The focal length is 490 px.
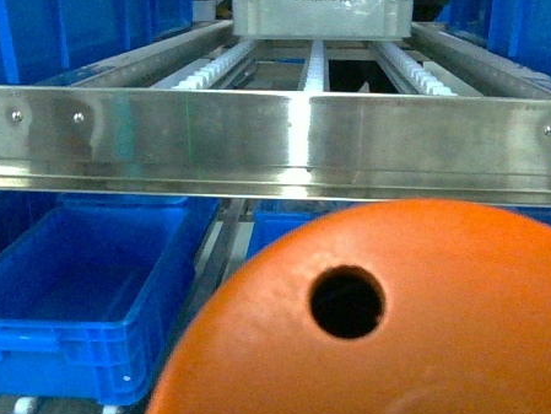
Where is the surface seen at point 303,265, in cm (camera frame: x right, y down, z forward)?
(0.4, 0.9, 7.6)

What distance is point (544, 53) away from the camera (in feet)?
1.963

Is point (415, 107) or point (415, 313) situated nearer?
point (415, 313)

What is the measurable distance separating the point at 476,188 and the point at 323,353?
1.334 feet

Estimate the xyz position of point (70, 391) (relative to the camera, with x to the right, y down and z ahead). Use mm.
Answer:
(-327, 294, 813)

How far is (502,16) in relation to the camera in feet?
2.424

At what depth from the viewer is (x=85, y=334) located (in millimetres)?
748

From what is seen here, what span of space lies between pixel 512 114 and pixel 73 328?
0.655 m

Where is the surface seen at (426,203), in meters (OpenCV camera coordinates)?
(0.025, -0.001, 0.080)

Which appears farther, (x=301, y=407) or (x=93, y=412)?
(x=93, y=412)

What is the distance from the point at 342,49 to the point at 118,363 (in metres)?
0.751

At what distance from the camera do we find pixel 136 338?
2.588 feet

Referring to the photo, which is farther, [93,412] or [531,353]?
[93,412]

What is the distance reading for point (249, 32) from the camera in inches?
41.06

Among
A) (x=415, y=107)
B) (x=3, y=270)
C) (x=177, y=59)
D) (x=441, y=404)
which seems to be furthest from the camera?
(x=3, y=270)

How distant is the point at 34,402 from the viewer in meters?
0.835

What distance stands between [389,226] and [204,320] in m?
0.032

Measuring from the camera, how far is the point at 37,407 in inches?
32.89

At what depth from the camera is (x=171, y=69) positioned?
0.734 metres

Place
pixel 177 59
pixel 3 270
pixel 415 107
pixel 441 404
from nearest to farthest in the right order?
pixel 441 404, pixel 415 107, pixel 177 59, pixel 3 270

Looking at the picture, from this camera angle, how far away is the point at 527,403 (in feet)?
0.207

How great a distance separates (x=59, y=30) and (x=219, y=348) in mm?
566
